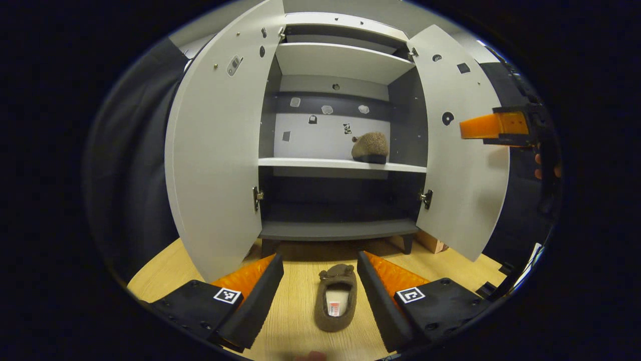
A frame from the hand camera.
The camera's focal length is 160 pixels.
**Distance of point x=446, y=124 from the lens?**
Point x=446, y=124 is at a depth of 294mm.

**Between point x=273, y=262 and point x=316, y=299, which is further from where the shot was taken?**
Ranking point x=316, y=299 and point x=273, y=262 by depth, the farther comes out as point x=316, y=299.

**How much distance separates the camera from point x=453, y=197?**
The estimated depth of point x=453, y=197 from the camera is 286mm.

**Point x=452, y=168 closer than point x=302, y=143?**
yes

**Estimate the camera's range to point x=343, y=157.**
Point x=343, y=157 is at a depth of 710mm.

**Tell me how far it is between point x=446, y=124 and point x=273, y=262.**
Taking depth into account, point x=446, y=124 and point x=273, y=262 are 479mm apart.

